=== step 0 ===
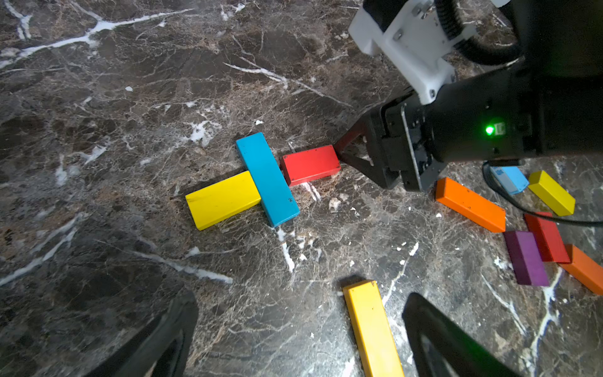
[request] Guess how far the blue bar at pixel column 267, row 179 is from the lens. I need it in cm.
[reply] 21 centimetres
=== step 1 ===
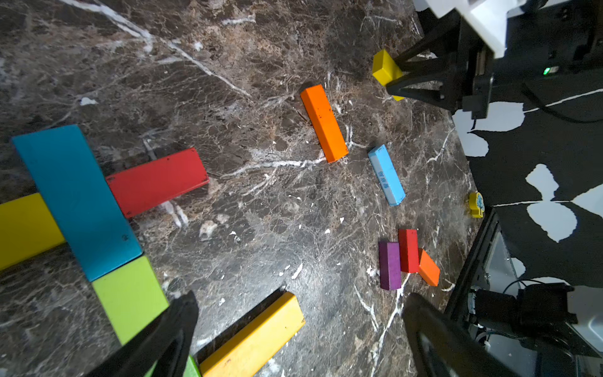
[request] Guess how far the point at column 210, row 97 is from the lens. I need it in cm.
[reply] 20 centimetres
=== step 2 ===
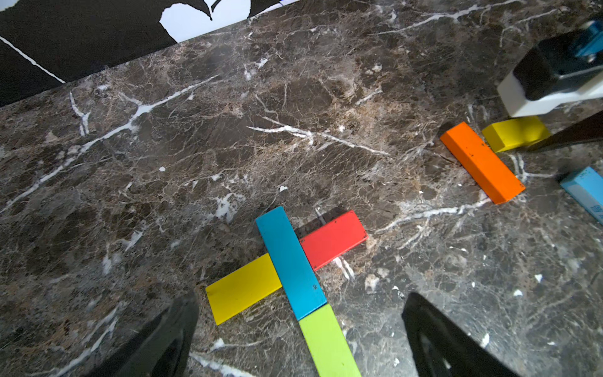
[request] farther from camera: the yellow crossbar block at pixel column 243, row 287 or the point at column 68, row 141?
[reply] the point at column 68, row 141
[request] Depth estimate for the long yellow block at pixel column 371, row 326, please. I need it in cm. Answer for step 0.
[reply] 19 centimetres
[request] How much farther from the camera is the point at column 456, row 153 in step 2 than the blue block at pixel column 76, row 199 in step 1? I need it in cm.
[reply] 11 centimetres
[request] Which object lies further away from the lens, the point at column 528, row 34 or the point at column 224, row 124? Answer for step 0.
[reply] the point at column 224, row 124
